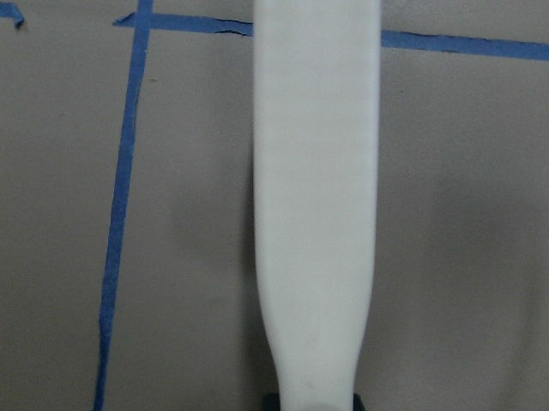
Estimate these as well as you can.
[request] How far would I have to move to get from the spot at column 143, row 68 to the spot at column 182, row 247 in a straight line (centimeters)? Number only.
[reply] 11.9
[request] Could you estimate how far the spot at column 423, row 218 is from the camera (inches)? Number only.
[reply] 9.6
